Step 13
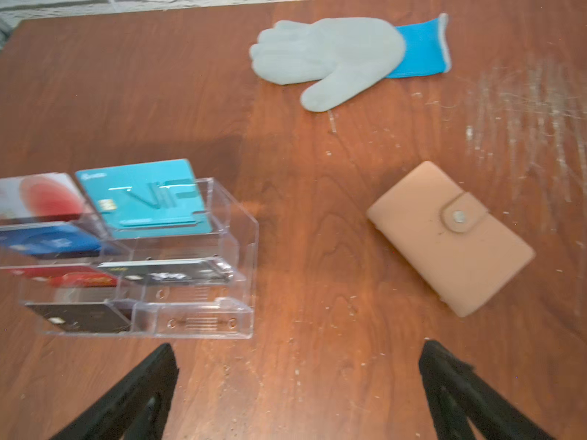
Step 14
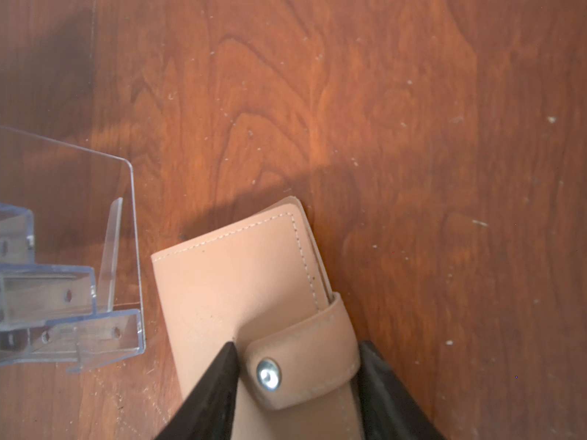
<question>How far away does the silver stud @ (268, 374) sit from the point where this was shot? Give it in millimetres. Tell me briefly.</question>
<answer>The depth of the silver stud @ (268, 374) is 77 mm.</answer>
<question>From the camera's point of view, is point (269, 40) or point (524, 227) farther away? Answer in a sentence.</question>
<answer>Looking at point (524, 227) and point (269, 40), the one further back is point (269, 40).</answer>
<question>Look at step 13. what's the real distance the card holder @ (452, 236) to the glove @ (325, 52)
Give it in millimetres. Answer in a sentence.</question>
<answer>The glove @ (325, 52) lies at a distance from the card holder @ (452, 236) of about 234 mm.</answer>
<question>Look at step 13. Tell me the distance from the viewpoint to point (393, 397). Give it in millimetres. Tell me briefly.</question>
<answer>Measured from the camera, point (393, 397) is 197 mm away.</answer>
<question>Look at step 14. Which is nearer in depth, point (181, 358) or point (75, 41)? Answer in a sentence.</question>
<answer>Of point (75, 41) and point (181, 358), the one nearer the lens is point (181, 358).</answer>
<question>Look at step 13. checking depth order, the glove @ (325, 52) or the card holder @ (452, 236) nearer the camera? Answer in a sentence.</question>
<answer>Comparing the glove @ (325, 52) with the card holder @ (452, 236), the nearer to the camera is the card holder.</answer>
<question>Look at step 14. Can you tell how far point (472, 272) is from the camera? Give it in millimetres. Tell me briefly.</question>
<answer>The picture puts point (472, 272) at a depth of 90 mm.</answer>
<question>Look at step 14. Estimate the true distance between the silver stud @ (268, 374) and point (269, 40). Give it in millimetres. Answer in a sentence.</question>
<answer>The distance of the silver stud @ (268, 374) from point (269, 40) is about 134 mm.</answer>
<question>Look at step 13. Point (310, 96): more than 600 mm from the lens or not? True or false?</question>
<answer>False</answer>
